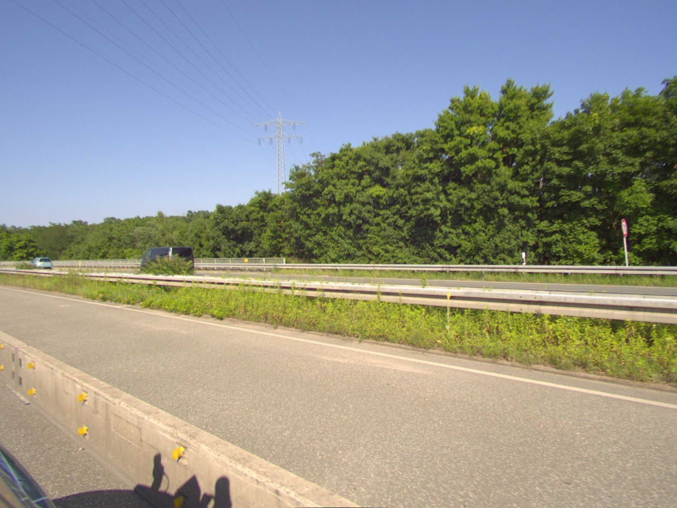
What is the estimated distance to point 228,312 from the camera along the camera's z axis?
1026cm

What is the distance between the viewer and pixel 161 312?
11839mm

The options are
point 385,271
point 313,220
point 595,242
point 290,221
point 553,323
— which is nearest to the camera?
point 553,323

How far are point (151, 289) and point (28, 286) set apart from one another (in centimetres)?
1318

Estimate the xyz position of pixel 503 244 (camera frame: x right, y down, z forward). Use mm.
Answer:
(9000, -482, 22918)

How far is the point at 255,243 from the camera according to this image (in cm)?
4167

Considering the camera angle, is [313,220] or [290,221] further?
[290,221]

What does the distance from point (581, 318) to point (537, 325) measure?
63 centimetres

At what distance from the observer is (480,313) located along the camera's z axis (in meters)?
7.34

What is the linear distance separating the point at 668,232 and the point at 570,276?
5143 millimetres

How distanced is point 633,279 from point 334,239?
62.6 feet

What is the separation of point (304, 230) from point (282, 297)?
25293 millimetres

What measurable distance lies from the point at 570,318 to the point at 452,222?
65.0 ft

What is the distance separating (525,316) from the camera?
23.0 feet

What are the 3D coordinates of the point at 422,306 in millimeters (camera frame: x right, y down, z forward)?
(1571, 941, 7844)

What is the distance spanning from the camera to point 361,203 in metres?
30.6

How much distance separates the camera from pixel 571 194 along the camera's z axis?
69.3 feet

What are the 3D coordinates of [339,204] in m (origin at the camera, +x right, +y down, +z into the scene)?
(0.11, -3.65, 31.68)

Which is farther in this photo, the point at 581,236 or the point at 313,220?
the point at 313,220

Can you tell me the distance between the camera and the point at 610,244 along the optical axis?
2282cm

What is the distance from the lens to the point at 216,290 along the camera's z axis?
11.3 meters

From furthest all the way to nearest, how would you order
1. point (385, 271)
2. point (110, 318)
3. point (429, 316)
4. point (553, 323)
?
1. point (385, 271)
2. point (110, 318)
3. point (429, 316)
4. point (553, 323)

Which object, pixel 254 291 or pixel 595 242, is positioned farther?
pixel 595 242
